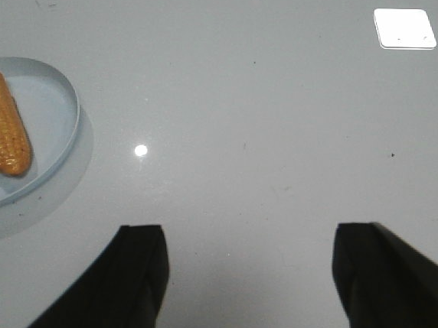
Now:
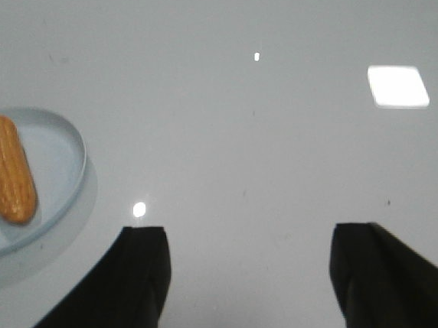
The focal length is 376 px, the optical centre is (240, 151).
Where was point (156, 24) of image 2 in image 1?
out of view
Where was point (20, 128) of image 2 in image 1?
[9, 78]
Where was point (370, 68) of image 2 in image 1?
[376, 10]
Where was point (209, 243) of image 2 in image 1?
[209, 194]
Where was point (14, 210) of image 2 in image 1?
[9, 163]
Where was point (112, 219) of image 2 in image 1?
[110, 171]
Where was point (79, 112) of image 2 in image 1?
[70, 61]
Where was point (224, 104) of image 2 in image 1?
[222, 51]
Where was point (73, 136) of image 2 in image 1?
[65, 86]
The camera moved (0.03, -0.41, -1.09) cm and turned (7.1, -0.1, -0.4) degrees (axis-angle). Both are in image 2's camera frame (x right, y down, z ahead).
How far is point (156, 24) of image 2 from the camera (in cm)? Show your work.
In image 1: out of view, so can't triangulate
Depth ~ 59.7 cm
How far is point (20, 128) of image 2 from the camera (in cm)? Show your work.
In image 1: (9, 78)
Lens distortion: small
Corrected for the turn = (9, 78) rotated by (-7.1, 0.1, 0.4) degrees = (14, 124)
Disparity in x = 14 - 20 = -6 px, too small to triangulate
Depth ~ 45.1 cm
